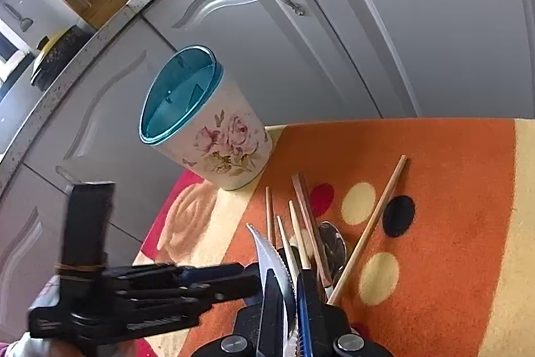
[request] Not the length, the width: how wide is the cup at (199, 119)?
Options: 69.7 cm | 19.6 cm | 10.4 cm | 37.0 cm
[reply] 10.4 cm
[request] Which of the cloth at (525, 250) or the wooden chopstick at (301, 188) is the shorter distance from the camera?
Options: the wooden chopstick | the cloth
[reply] the cloth
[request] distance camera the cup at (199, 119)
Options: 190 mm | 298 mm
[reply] 298 mm
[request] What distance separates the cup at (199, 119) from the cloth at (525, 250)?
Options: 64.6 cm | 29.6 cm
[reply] 29.6 cm
